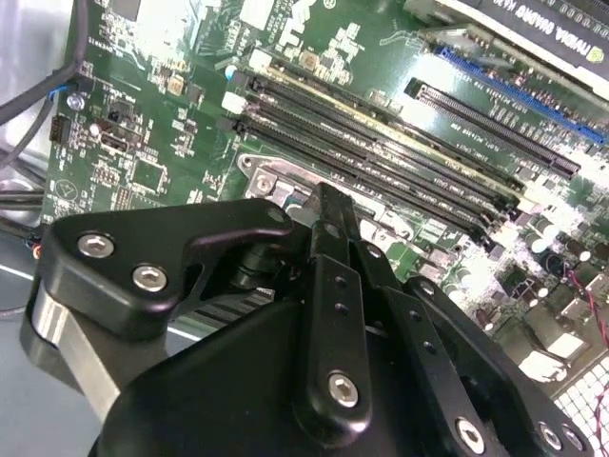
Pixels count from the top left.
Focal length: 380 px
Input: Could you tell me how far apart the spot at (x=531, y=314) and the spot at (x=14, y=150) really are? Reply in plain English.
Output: About 28.3 cm apart.
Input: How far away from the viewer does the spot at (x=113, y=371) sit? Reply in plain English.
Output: About 6.3 cm from the camera.
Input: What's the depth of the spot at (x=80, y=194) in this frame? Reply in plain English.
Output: 21.0 cm.
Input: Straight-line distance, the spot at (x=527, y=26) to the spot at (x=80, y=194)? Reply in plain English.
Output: Close to 21.9 cm.
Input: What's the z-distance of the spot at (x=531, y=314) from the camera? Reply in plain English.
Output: It's 23.0 cm away.
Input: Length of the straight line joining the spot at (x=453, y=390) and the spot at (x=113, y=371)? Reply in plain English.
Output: Estimated: 6.3 cm.
